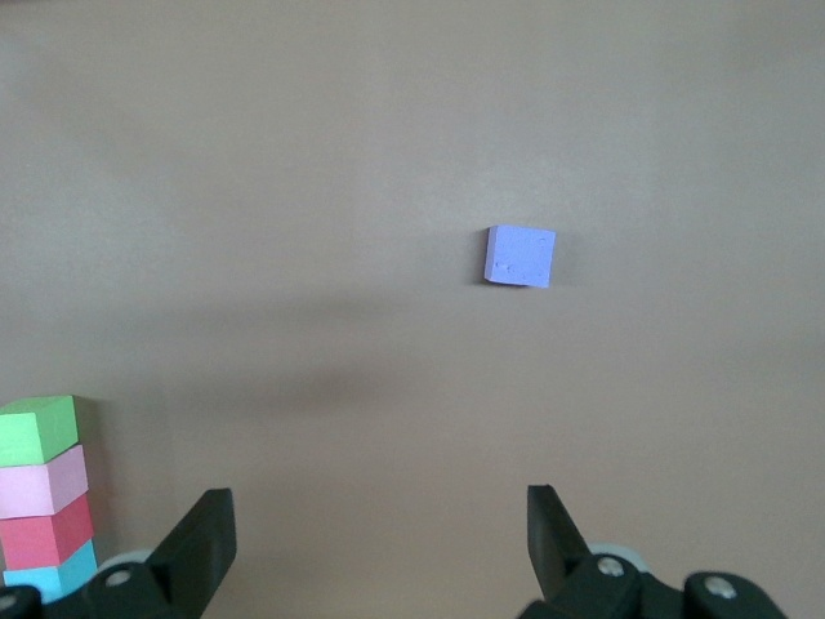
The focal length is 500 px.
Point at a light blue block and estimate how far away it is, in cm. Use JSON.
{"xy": [65, 579], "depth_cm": 54.1}
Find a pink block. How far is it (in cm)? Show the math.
Pixel: (39, 489)
Endpoints: (36, 466), (51, 515)
Size in the image = √((51 − 36)² + (515 − 466)²) = 51 px
Physical size ≈ 5.5 cm
Depth = focal length × physical size / size in the image = 500 × 5.5 / 51 = 53.9 cm
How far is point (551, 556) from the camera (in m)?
0.126
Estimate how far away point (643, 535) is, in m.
0.617
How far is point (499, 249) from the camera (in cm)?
51.2
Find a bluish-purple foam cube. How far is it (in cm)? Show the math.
Pixel: (520, 252)
Endpoints: (488, 252), (551, 259)
Size in the image = √((551 − 488)² + (259 − 252)²) = 63 px
Physical size ≈ 6.4 cm
Depth = focal length × physical size / size in the image = 500 × 6.4 / 63 = 50.8 cm
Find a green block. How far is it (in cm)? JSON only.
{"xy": [39, 426], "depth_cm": 52.6}
